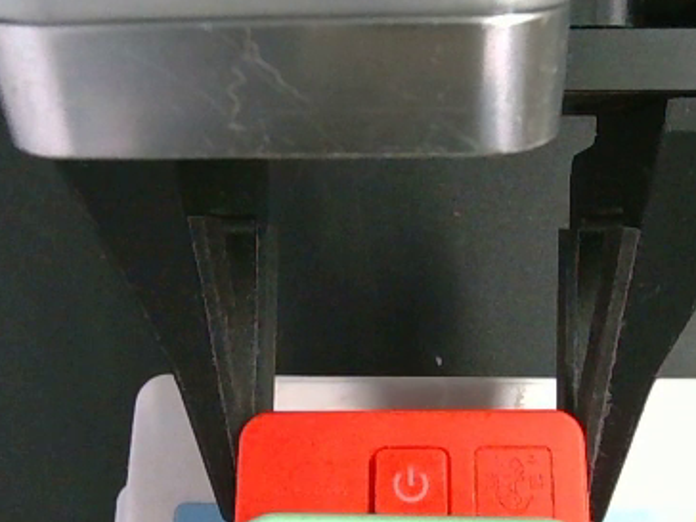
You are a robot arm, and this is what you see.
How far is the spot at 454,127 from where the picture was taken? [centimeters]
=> 6.5
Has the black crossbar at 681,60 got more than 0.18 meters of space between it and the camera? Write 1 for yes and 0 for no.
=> 0
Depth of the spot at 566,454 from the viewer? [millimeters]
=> 123
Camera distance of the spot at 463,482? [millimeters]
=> 123
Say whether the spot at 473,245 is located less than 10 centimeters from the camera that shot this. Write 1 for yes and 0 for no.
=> 0
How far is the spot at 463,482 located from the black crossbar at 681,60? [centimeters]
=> 7.3
